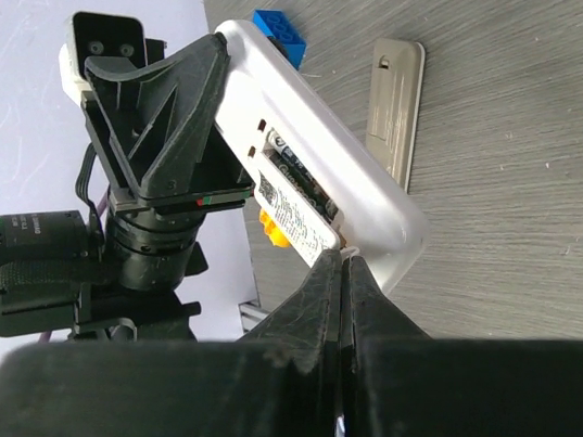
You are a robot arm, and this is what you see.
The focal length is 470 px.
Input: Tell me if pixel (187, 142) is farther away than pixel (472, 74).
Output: no
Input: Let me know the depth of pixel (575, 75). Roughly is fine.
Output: 0.25 meters
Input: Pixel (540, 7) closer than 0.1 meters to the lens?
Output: no
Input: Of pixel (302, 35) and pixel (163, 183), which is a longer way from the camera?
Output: pixel (302, 35)
